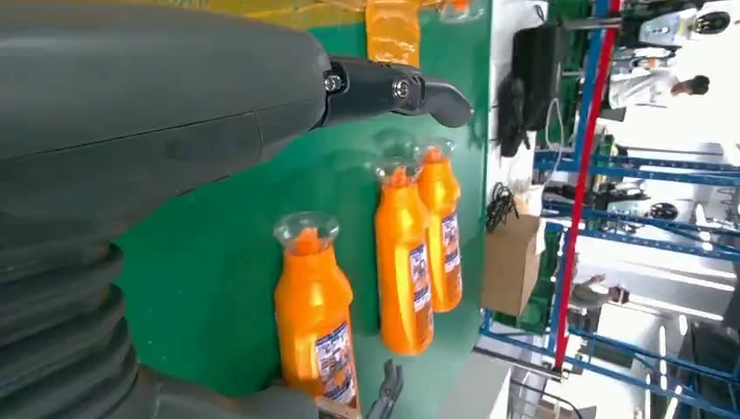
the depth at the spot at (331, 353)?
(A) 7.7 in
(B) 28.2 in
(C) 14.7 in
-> C
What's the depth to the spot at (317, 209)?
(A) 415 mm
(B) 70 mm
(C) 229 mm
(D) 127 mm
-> A
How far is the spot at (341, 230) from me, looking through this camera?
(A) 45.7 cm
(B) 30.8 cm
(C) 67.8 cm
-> A
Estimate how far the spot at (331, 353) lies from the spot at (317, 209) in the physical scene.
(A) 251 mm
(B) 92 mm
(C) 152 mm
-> C
